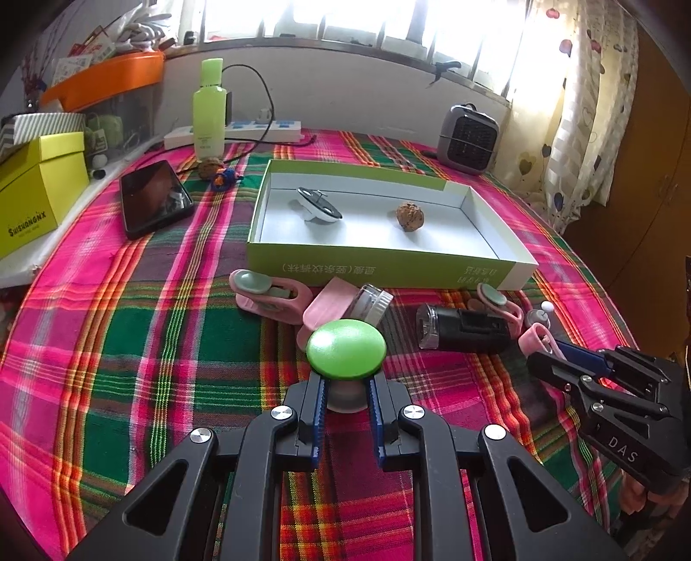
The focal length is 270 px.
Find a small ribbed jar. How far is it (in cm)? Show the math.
Pixel: (372, 302)
Endpoints: (353, 299), (383, 315)
Size in the image = √((383 − 353)² + (315 − 299)²) = 34 px
Physical size ≈ 1.9 cm
Distance from the camera = focal length × physical size / size in the image = 270 × 1.9 / 34 = 15.1 cm
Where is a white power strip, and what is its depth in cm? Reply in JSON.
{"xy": [242, 130], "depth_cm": 36.3}
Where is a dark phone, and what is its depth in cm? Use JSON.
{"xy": [153, 199], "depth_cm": 21.1}
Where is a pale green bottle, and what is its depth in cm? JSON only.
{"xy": [210, 112], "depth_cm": 25.9}
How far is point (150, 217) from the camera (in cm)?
19.3
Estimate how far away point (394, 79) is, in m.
0.484
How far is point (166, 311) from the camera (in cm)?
14.5
